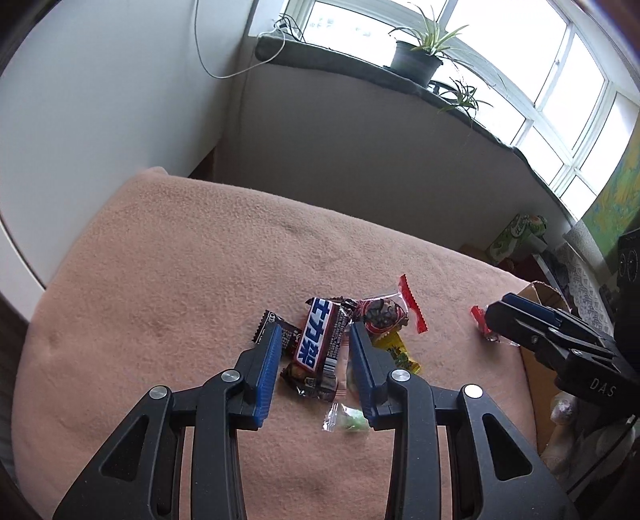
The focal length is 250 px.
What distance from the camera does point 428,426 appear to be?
52 millimetres

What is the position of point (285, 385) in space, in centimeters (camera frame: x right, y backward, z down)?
(-2.1, -15.7, 8.3)

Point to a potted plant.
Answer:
(415, 59)

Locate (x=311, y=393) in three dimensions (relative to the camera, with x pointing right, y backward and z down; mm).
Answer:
(-3, -155, 88)

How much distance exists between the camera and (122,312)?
0.146 meters

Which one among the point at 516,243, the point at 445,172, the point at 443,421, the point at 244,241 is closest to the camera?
the point at 443,421

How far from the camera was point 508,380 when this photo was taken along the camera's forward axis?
0.693ft

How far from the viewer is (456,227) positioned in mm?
826

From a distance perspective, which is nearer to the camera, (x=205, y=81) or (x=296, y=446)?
(x=296, y=446)

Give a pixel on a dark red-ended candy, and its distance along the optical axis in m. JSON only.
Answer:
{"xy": [382, 313], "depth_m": 0.185}

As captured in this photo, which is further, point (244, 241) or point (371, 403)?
point (244, 241)

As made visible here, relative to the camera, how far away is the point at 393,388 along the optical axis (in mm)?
73

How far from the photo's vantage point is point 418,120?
0.541 metres

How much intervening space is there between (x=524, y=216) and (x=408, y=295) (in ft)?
3.077

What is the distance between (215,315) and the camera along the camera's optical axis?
0.174 metres

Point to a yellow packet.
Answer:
[396, 349]

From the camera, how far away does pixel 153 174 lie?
0.253 m

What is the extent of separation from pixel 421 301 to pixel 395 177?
21.74 inches

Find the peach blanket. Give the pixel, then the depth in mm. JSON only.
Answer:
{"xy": [180, 260], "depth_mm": 193}

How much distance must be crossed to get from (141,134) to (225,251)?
0.228 m

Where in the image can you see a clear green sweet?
(350, 419)

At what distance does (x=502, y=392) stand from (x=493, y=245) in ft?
2.953
